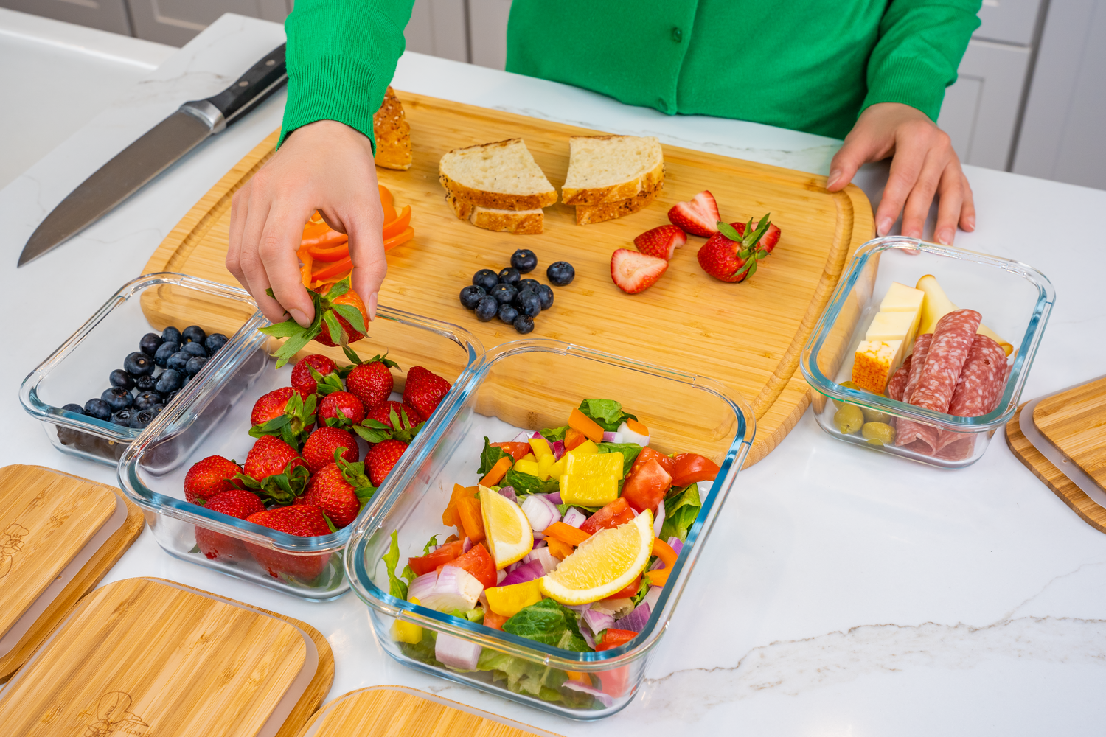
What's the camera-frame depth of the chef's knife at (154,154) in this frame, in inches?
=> It's 39.0 in away.
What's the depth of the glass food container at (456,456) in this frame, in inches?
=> It's 29.8 in away.
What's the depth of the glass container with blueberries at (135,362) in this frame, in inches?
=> It's 31.1 in away.
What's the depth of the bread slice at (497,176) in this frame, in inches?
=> It's 36.6 in away.
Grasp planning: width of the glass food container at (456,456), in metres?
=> 0.177 m, roughly.
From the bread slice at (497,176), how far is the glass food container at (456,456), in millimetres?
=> Straight line: 266 mm.
